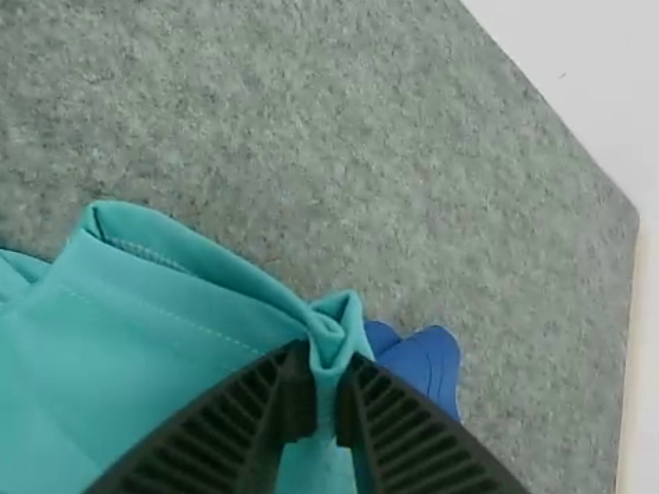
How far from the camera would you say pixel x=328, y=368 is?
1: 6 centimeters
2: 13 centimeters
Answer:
2
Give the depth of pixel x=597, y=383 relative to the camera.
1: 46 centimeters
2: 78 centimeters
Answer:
1
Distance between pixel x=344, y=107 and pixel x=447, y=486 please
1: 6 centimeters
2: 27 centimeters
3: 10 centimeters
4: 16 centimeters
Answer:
2
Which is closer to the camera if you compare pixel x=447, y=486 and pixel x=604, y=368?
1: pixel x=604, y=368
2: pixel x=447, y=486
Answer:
2
